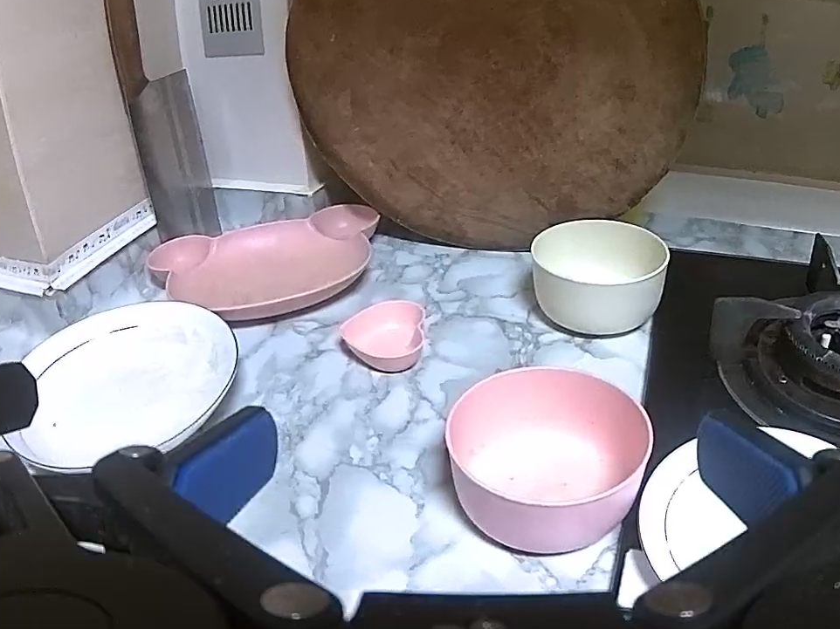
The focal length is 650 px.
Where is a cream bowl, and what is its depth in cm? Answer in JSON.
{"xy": [613, 291], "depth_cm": 47.7}
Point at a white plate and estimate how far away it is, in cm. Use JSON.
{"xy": [133, 374], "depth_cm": 46.9}
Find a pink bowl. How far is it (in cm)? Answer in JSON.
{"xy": [549, 449], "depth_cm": 40.0}
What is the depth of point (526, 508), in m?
0.30
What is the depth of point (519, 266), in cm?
61.3
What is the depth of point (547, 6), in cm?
50.9
